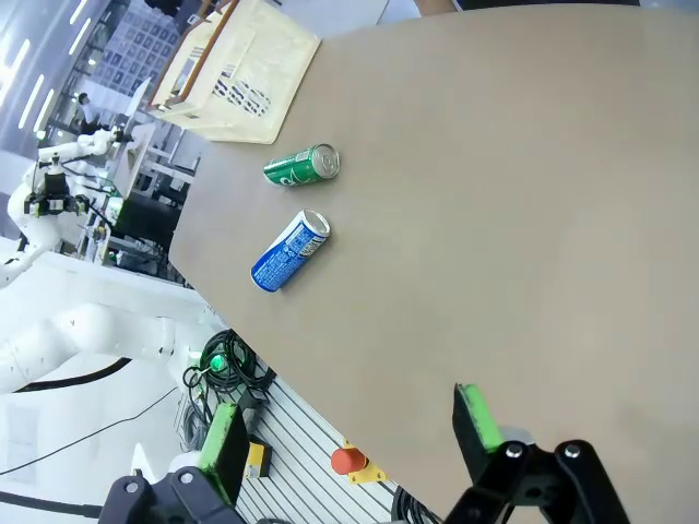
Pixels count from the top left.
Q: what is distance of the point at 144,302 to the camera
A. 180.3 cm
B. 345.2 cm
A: A
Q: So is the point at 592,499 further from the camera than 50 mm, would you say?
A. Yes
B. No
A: A
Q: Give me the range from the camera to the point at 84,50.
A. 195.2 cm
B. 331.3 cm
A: B
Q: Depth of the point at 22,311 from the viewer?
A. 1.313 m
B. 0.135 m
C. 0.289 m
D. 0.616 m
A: A
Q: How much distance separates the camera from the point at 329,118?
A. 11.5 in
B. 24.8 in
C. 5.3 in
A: B
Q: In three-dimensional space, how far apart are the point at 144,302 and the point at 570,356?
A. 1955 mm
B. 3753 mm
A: A
